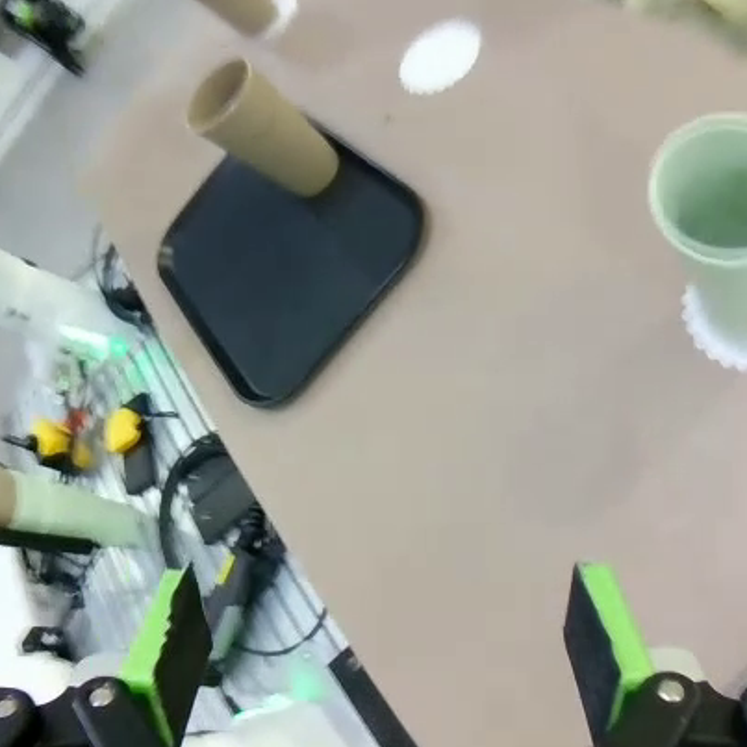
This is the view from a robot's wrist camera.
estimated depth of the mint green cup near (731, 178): 34 centimeters
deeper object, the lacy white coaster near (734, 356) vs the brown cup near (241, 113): the brown cup
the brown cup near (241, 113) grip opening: 7 centimeters
